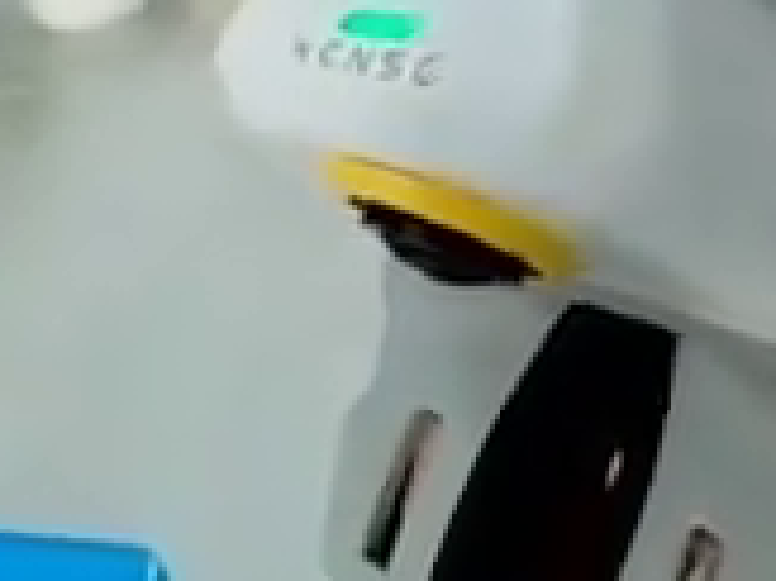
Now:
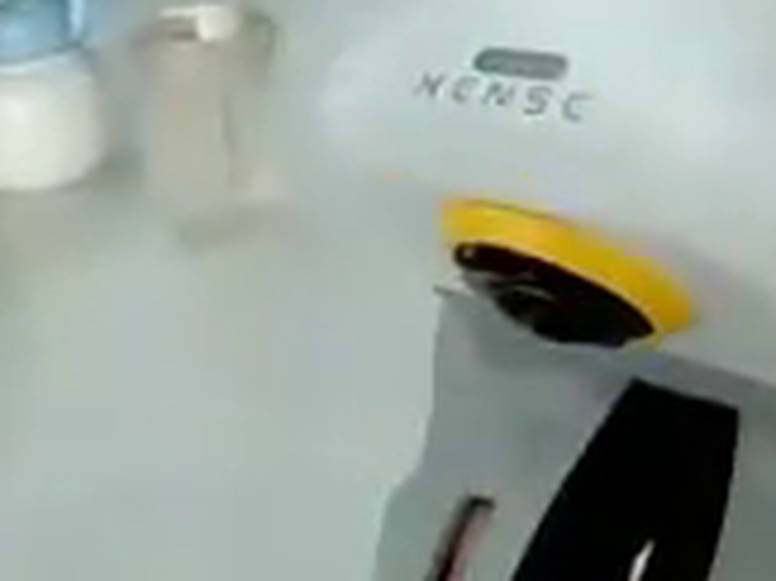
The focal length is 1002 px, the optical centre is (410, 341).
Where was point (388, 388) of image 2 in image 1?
hidden
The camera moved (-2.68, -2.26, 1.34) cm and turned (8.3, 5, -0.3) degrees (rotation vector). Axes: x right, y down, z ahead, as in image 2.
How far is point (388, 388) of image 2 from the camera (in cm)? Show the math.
Match in image 1: hidden, so can't triangulate
Depth by eye ≈ 45.4 cm
